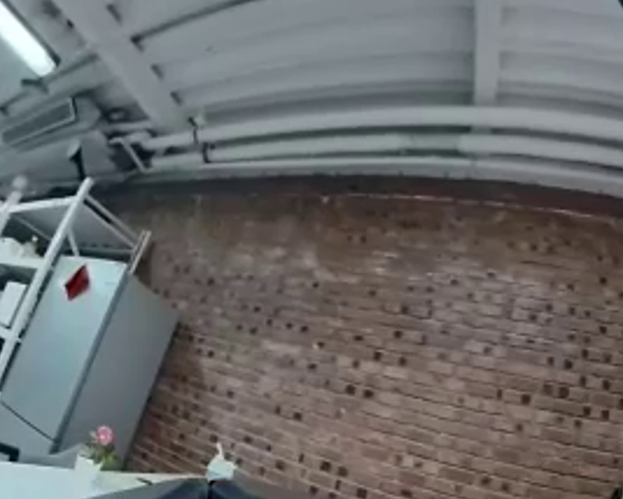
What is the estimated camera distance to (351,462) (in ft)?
4.539

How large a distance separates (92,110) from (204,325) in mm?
1961

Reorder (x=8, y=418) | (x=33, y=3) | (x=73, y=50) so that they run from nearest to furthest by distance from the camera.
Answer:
(x=8, y=418) < (x=33, y=3) < (x=73, y=50)

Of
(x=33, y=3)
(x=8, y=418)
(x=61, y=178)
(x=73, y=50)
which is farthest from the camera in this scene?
(x=61, y=178)

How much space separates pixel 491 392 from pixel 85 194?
2290 mm

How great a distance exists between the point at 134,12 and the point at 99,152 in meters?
1.155

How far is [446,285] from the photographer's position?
5.800 feet

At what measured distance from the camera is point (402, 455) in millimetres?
1373

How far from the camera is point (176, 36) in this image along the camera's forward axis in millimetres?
1962

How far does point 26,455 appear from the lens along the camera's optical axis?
0.979 meters

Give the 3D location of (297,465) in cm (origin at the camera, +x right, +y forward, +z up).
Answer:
(-1.8, 140.3, -95.0)

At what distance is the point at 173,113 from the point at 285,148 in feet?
3.247

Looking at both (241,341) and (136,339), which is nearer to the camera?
(136,339)

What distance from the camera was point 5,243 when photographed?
1.787 meters

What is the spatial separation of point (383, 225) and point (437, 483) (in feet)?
4.274

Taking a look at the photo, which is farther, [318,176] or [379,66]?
[318,176]

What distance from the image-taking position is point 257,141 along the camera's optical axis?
7.400 ft

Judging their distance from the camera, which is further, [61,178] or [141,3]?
[61,178]

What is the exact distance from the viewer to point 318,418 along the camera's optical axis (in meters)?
1.512

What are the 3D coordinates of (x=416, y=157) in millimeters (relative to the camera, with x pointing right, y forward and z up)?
(586, 2020, 509)

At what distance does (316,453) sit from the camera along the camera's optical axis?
142.6cm

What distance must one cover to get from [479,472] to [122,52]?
2.928 metres

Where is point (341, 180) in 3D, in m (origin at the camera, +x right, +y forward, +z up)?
(0.193, 2.265, 0.426)
